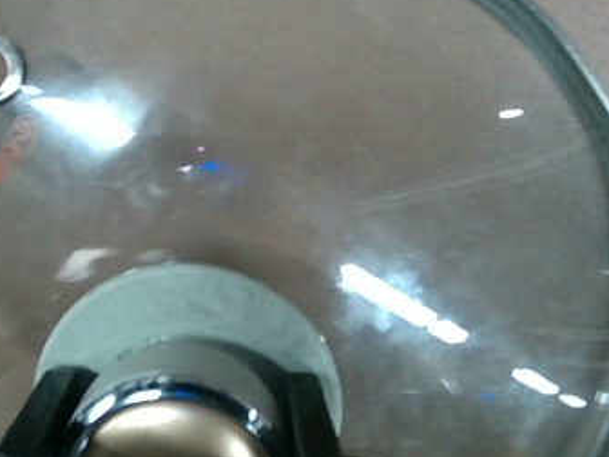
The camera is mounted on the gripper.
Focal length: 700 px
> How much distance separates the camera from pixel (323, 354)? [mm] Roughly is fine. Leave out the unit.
157
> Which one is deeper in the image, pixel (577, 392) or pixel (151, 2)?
pixel (577, 392)
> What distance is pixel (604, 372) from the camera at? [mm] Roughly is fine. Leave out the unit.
202
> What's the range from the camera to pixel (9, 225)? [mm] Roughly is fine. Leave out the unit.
181
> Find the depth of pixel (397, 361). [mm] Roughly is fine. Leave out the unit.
199
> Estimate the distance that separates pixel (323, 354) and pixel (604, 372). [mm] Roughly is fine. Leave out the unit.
89
